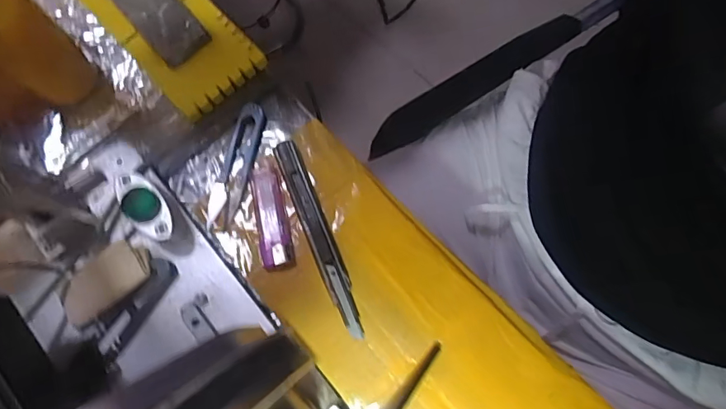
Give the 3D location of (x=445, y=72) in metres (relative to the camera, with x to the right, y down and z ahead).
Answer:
(0.250, -0.401, 1.423)

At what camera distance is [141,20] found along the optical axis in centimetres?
38.8

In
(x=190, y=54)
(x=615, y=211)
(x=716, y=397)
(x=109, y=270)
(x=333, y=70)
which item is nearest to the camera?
(x=109, y=270)

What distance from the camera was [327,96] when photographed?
1357mm

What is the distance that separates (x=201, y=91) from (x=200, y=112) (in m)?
0.017

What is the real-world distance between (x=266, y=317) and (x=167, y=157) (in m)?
0.154

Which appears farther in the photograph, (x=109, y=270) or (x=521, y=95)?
(x=521, y=95)

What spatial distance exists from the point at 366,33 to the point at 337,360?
118.4 centimetres

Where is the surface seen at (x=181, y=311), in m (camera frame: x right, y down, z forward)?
(-0.125, 0.074, 0.323)

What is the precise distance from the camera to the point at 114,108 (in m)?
0.393

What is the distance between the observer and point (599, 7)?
1.928 ft

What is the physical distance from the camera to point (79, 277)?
1.053 ft

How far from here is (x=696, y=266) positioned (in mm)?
471

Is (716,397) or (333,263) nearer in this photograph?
(333,263)

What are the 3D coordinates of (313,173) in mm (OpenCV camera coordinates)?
(-39, -24, 367)

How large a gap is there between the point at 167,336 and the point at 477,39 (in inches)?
52.45

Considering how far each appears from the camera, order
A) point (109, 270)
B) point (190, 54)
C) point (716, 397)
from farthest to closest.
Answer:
point (716, 397), point (190, 54), point (109, 270)

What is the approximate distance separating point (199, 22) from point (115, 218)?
0.578 feet

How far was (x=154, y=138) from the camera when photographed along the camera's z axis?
382 millimetres

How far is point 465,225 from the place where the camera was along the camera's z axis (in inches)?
20.09

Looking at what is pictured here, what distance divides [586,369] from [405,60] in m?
1.099

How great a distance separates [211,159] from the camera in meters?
0.373
